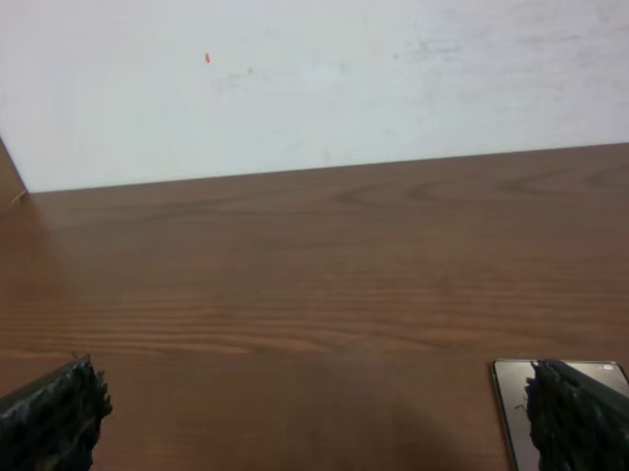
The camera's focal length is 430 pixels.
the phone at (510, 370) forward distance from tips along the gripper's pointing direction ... 141 mm.
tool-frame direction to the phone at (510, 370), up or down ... Down.
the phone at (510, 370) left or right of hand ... Right.
